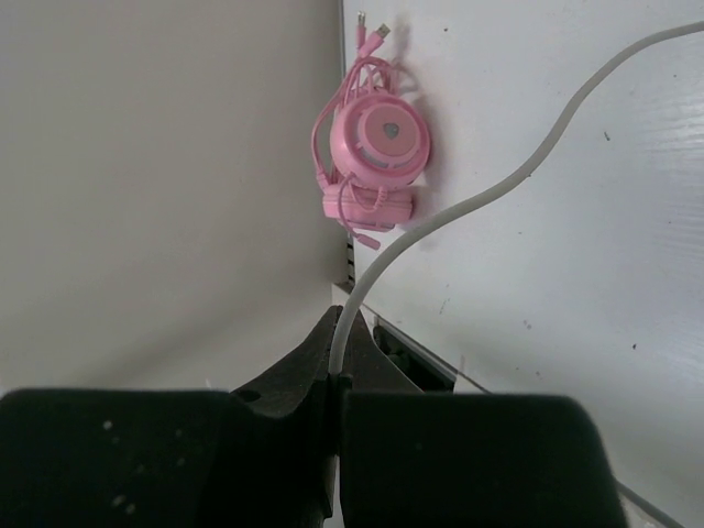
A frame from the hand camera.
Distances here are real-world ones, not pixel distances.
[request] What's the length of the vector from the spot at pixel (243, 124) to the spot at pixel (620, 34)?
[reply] about 22.3 inches
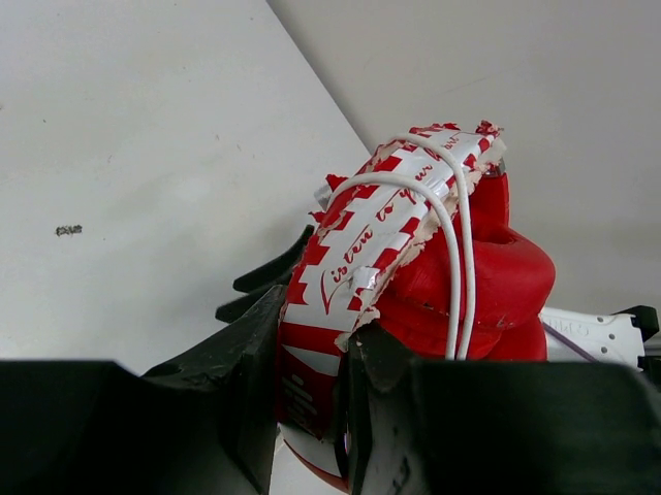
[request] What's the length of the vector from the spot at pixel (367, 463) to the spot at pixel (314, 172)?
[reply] about 28.2 inches
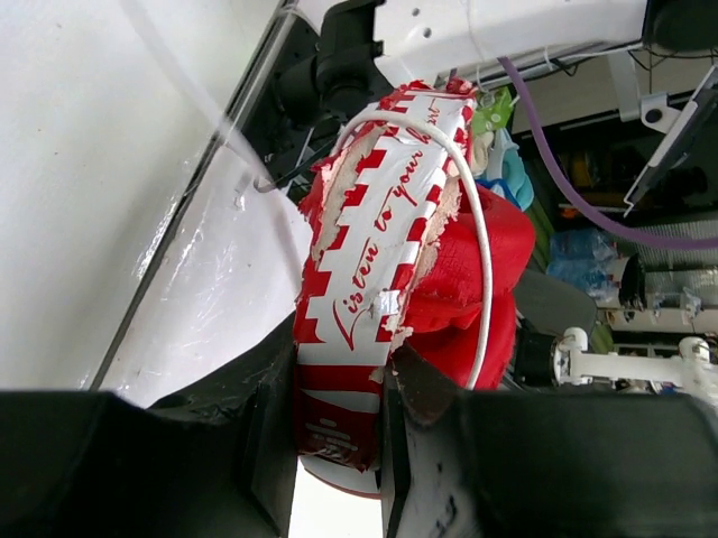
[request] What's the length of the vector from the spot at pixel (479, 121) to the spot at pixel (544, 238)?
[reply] about 138.9 inches
